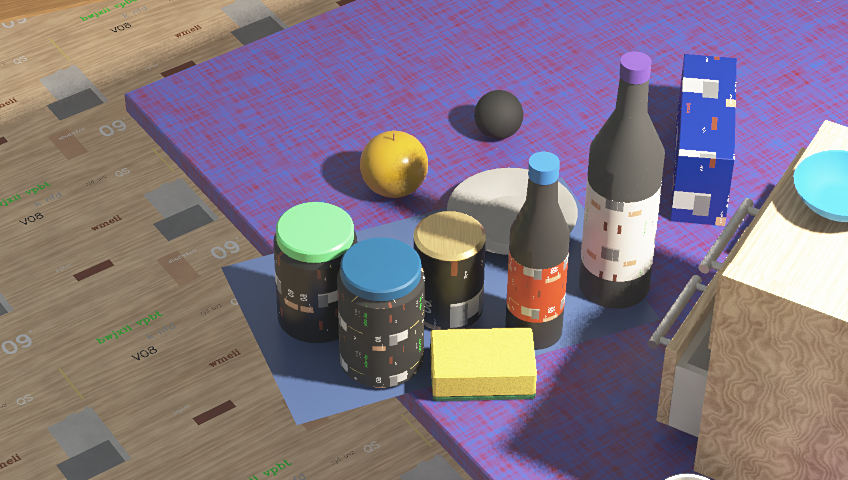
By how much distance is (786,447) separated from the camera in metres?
1.934

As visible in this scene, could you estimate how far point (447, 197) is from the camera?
2314 millimetres

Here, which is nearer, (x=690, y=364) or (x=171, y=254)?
(x=690, y=364)

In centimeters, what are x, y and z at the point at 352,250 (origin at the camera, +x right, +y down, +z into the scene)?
(-7.1, 1.0, 204.6)

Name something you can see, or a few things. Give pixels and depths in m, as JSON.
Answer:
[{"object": "ball", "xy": [498, 114], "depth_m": 2.349}, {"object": "bottle", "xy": [539, 256], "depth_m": 2.050}]

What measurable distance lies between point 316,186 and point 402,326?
1.104 ft

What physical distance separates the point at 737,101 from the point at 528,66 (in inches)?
9.98

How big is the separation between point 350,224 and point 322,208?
38mm

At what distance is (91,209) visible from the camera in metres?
3.277

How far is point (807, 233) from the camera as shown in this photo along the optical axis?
188.3 centimetres

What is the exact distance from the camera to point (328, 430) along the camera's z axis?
293.6 centimetres

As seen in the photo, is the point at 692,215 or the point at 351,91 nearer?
the point at 692,215

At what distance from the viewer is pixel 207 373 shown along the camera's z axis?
9.895 feet

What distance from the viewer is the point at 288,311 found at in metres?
2.120

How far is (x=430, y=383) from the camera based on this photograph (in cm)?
210.4

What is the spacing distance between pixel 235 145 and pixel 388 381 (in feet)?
1.397

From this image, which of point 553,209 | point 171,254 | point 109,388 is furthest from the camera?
point 171,254

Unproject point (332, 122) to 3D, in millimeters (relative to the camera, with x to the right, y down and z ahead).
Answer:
(-107, -137, 2409)
